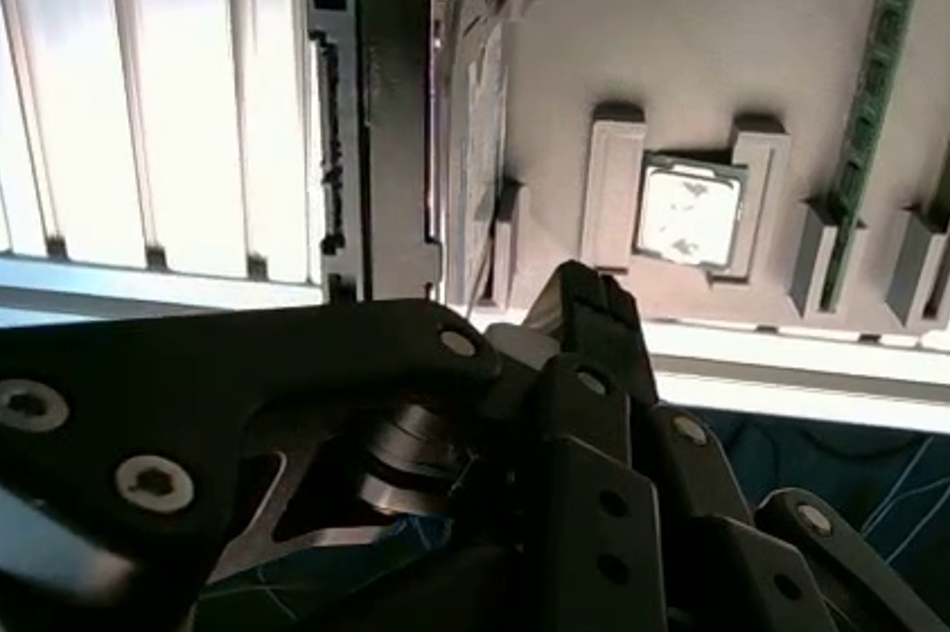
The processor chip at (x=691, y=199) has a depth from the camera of 304 mm.
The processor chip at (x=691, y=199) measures 34 mm across.
